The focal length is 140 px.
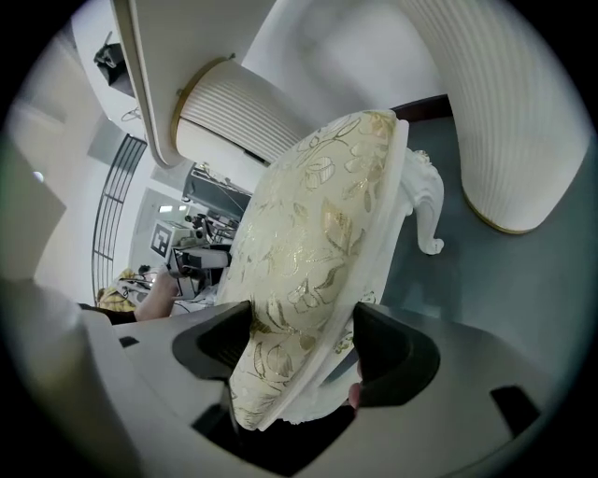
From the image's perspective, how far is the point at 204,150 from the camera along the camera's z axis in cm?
36.4

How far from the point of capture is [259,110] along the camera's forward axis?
33.0 cm

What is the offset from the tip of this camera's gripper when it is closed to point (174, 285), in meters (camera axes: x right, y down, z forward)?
(-0.247, 0.049, 0.113)

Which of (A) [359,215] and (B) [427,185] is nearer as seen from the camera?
(A) [359,215]

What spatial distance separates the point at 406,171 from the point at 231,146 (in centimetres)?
45.4

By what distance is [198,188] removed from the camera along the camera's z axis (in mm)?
1576

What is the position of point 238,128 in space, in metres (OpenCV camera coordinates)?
(-0.179, -0.311, 0.335)

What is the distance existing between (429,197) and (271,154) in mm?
429

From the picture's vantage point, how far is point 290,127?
0.39 meters

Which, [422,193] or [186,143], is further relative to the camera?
[186,143]

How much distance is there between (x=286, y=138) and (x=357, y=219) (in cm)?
44.5

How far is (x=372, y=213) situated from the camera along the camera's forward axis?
7.1cm

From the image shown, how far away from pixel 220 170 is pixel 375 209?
1.802 feet

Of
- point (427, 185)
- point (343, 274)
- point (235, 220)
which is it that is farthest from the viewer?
point (235, 220)

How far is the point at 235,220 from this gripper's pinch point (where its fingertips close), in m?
1.91

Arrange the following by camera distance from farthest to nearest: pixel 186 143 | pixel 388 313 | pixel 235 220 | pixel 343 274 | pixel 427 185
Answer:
1. pixel 235 220
2. pixel 186 143
3. pixel 427 185
4. pixel 343 274
5. pixel 388 313

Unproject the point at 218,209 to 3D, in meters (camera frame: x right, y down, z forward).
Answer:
(-1.113, -0.345, 1.743)

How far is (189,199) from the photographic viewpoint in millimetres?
1623

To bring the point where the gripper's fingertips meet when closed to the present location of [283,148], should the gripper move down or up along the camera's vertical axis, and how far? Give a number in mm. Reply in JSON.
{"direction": "up", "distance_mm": 328}

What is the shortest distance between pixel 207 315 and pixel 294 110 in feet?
1.87

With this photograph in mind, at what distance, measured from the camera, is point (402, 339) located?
4.2 centimetres

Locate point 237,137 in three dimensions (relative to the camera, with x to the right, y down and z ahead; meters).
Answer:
(-0.185, -0.289, 0.350)

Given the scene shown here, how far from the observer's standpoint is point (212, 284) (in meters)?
0.27

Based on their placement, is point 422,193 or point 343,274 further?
point 422,193

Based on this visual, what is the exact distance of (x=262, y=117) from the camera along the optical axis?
341 mm

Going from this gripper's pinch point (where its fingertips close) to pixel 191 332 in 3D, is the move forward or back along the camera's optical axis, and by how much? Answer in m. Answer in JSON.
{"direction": "back", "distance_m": 0.067}

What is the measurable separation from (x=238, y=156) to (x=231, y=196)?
1492 millimetres
